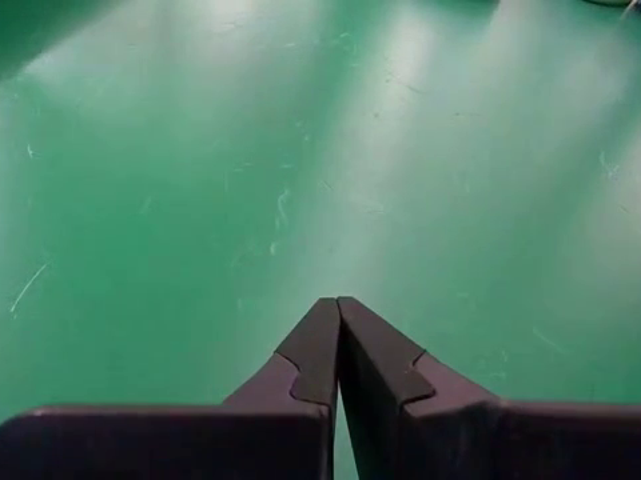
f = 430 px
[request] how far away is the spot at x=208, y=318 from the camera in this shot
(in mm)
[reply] 139 millimeters
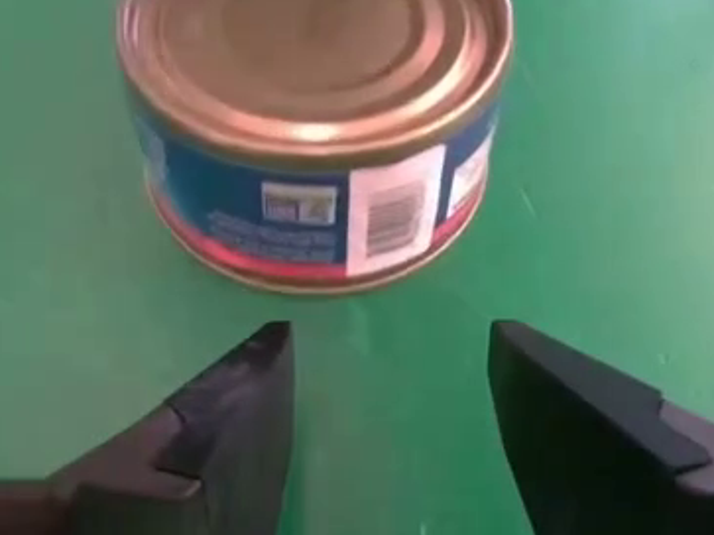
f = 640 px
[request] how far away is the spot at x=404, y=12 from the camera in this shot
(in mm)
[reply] 118 millimeters
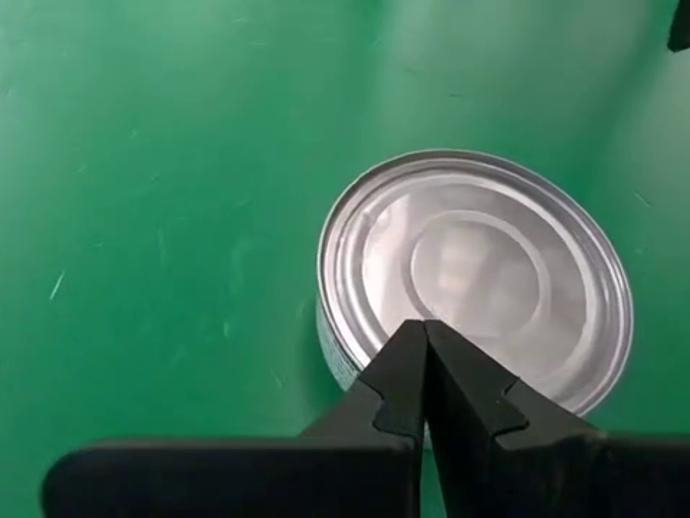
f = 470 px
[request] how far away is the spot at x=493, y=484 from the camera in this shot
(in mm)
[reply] 57 millimeters
